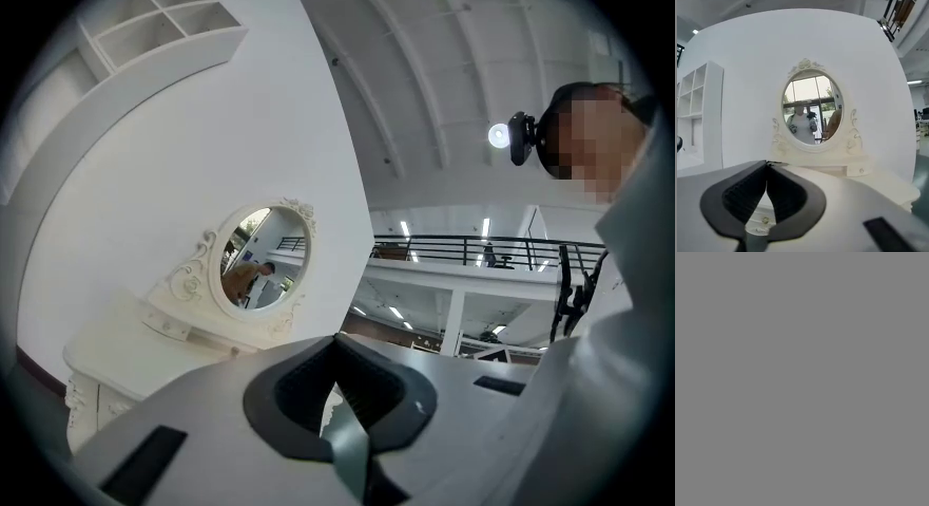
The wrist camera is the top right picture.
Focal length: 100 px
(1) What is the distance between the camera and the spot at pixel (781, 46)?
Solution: It's 31.5 inches away.
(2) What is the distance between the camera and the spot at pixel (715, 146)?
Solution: It's 33.5 inches away.
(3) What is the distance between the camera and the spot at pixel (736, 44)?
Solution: It's 34.9 inches away.
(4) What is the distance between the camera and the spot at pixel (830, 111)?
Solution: It's 31.4 inches away.
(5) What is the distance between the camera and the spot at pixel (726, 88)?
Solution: It's 36.0 inches away.
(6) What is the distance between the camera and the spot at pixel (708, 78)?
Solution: It's 28.0 inches away.
